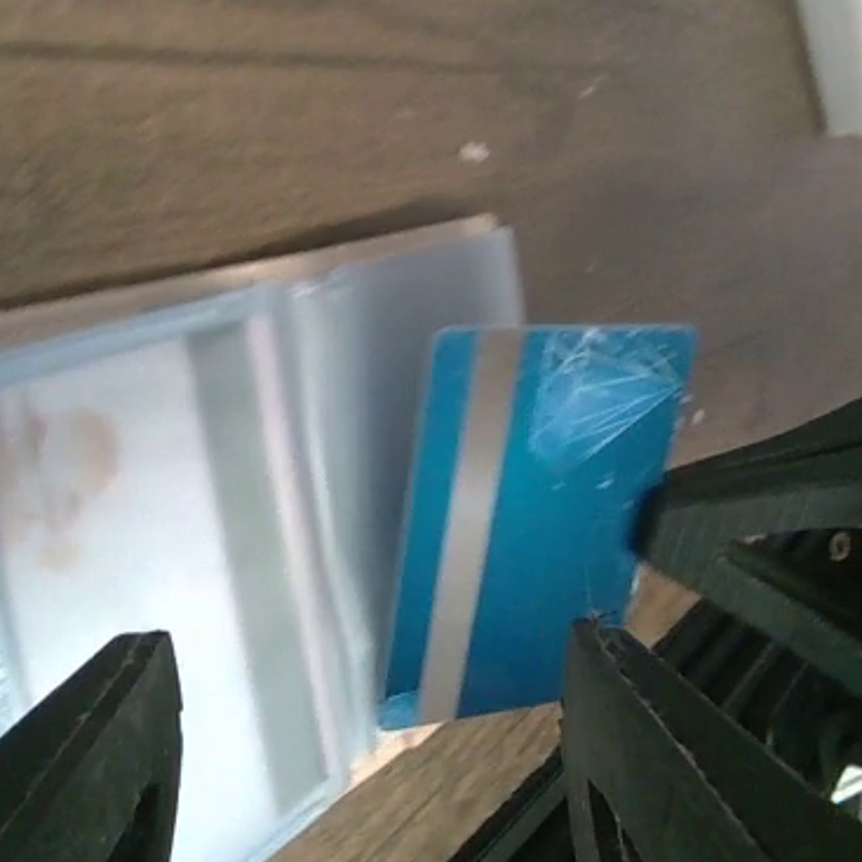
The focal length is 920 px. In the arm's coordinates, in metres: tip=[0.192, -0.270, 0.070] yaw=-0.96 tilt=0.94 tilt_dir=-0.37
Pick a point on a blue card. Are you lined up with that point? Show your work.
Blue card: pixel (548, 423)
Going straight down, the gripper lands at: (93, 605)
Error right in the picture ≈ 0.073 m
Error up in the picture ≈ 0.023 m
Picture right, in the arm's axes = (cos(yaw), sin(yaw)) = (cos(-0.96), sin(-0.96)) = (0.574, -0.819)
Picture up, in the arm's axes = (-sin(yaw), cos(yaw)) = (0.819, 0.574)
Move = error right * picture right + error up * picture up = 0.073 * (0.574, -0.819) + 0.023 * (0.819, 0.574) = (0.061, -0.047) m
Goal = tip + move = (0.192, -0.270) + (0.061, -0.047) = (0.253, -0.317) m
Distance to move = sqrt(0.061^2 + (-0.047)^2) = 0.077 m
Lined up (within 0.02 m)? 0.077 >= 0.02, so no
